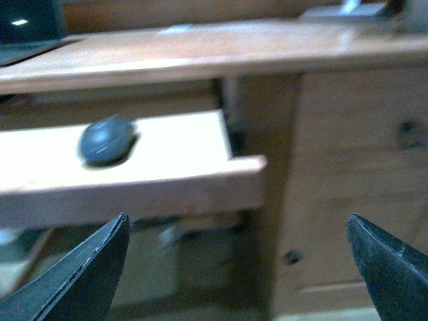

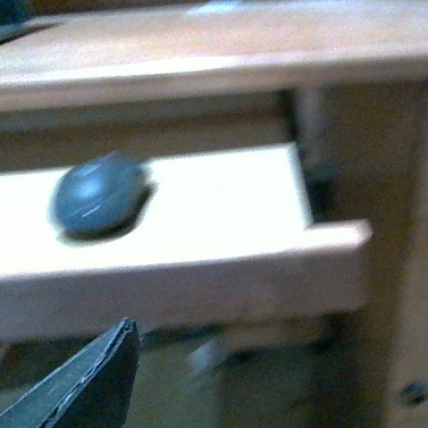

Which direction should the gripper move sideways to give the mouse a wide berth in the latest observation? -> Right.
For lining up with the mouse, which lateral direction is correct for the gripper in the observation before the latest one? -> Left.
